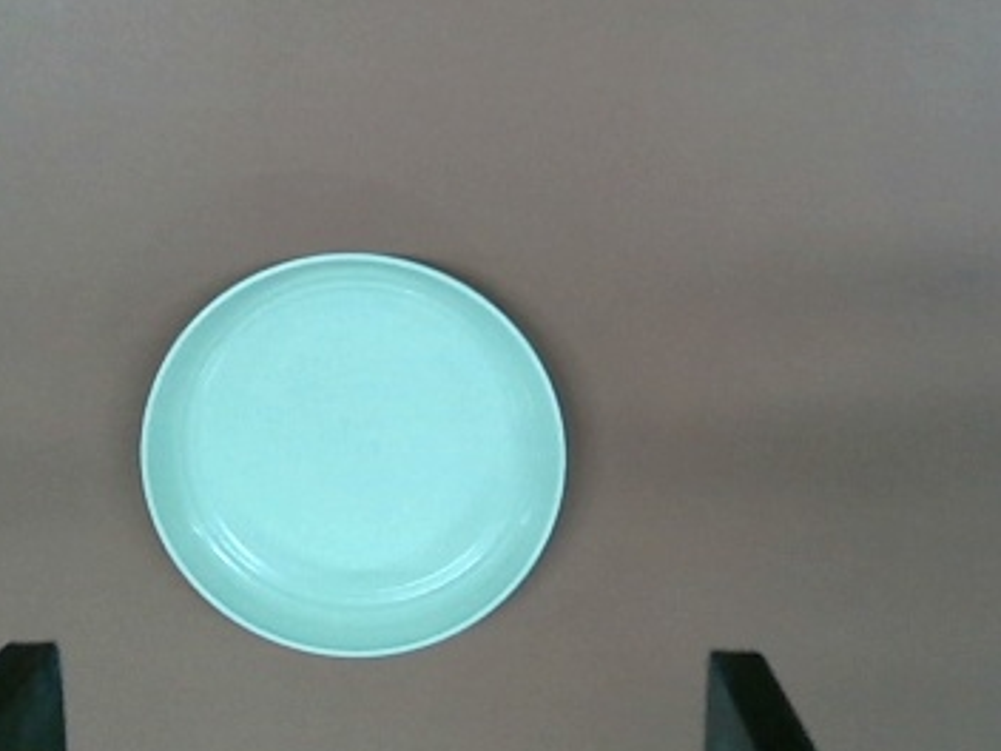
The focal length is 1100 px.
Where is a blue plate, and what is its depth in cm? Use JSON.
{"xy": [351, 453], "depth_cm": 53.6}
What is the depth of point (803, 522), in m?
0.544
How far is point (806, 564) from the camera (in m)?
0.548
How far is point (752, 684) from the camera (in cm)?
13.4
